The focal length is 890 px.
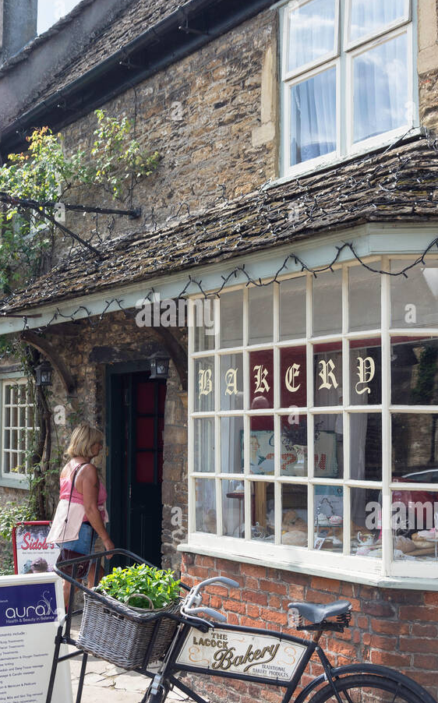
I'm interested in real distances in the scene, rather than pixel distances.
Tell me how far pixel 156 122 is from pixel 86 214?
139 centimetres

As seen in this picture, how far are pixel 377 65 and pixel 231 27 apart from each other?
176 centimetres

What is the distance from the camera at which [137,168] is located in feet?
26.9

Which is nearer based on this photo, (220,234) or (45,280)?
(220,234)

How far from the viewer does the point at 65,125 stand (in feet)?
32.0

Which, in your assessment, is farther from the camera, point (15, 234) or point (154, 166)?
point (15, 234)

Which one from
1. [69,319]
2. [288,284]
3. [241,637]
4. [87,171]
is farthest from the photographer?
[87,171]

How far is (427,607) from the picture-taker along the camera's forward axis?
14.8 feet

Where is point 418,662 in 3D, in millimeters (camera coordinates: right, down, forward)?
(997, 1556, 4486)

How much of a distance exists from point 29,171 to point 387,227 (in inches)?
231

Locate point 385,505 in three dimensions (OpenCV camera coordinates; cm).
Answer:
(87, 80, 467)

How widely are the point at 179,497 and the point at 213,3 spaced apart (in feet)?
13.3

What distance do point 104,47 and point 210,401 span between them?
217 inches

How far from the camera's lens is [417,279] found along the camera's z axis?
482 cm

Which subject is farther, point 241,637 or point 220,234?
point 220,234

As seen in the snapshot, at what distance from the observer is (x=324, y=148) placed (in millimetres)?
6424

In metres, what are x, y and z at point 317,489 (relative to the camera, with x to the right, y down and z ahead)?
(0.57, 0.81, 5.20)

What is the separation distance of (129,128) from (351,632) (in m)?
5.49

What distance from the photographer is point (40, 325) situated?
315 inches

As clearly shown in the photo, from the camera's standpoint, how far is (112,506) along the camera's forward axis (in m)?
8.49

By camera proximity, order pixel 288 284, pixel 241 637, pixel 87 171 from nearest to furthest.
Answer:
pixel 241 637 < pixel 288 284 < pixel 87 171

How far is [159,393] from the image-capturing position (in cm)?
864

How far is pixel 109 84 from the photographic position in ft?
29.2
